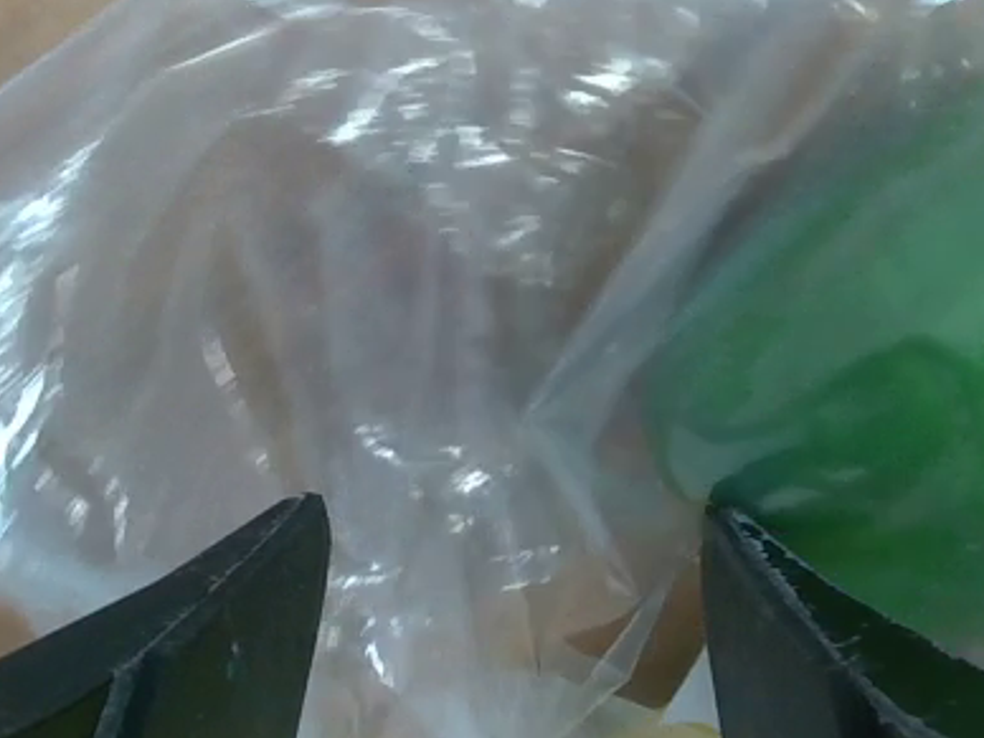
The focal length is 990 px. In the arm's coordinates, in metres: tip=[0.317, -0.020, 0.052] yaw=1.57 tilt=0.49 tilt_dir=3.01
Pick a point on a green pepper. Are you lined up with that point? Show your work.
Green pepper: pixel (891, 379)
Going straight down, the gripper lands at: (507, 444)
Error right in the picture ≈ 0.055 m
Error up in the picture ≈ 0.023 m
Picture right, in the arm's axes = (cos(yaw), sin(yaw)) = (cos(1.57), sin(1.57)) = (0.001, 1.000)
Picture up, in the arm's axes = (-sin(yaw), cos(yaw)) = (-1.000, 0.001)
Move = error right · picture right + error up · picture up = 0.055 · (0.001, 1.000) + 0.023 · (-1.000, 0.001) = (-0.023, 0.055) m
Target = tip + move = (0.317, -0.020) + (-0.023, 0.055) = (0.294, 0.035) m
Distance to move = √((-0.023)² + 0.055²) = 0.060 m
Lined up (within 0.02 m)? 0.060 ≥ 0.02, so no
